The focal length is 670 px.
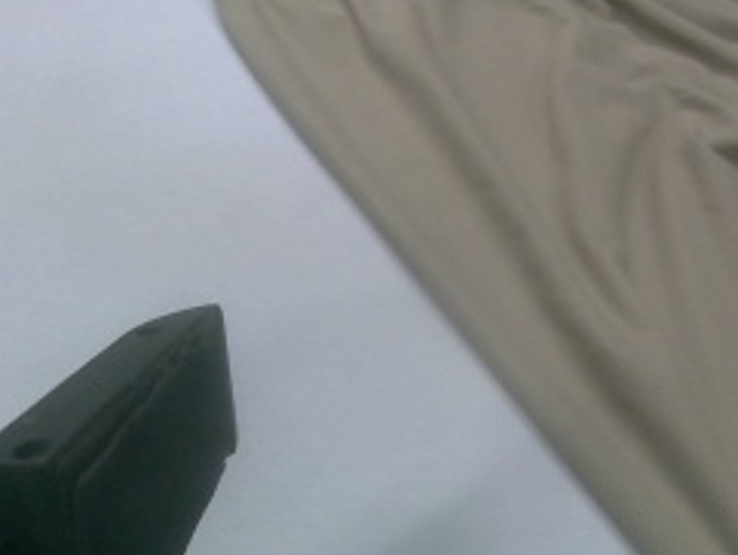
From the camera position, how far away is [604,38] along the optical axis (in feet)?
1.006

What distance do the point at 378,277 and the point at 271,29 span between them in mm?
161

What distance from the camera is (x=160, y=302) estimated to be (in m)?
0.201

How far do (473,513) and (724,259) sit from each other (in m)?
0.125

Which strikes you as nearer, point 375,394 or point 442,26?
point 375,394

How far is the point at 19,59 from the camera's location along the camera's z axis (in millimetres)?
294

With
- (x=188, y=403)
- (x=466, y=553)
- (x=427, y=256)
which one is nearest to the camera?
(x=188, y=403)

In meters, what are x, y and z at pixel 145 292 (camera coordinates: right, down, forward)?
(-0.064, 0.005, 0.203)

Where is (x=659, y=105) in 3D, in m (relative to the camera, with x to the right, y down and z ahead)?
(0.122, -0.072, 0.266)

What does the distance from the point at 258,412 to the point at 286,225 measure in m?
0.070

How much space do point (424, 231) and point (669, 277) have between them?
0.080 metres

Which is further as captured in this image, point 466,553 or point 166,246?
point 166,246

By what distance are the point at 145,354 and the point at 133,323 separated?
0.395 feet

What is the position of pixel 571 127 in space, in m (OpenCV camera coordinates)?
(0.080, -0.059, 0.256)

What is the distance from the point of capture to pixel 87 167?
0.244 meters

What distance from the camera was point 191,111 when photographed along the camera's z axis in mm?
268

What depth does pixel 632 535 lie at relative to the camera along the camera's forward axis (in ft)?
0.481

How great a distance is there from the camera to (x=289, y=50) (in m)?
0.299

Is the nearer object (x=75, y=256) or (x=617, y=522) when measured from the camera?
(x=617, y=522)

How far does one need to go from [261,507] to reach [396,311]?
0.067 meters

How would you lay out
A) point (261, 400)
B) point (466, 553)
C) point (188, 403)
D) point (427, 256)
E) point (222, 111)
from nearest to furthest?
point (188, 403), point (466, 553), point (261, 400), point (427, 256), point (222, 111)

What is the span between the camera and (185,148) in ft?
0.824

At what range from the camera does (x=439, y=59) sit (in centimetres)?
29.5
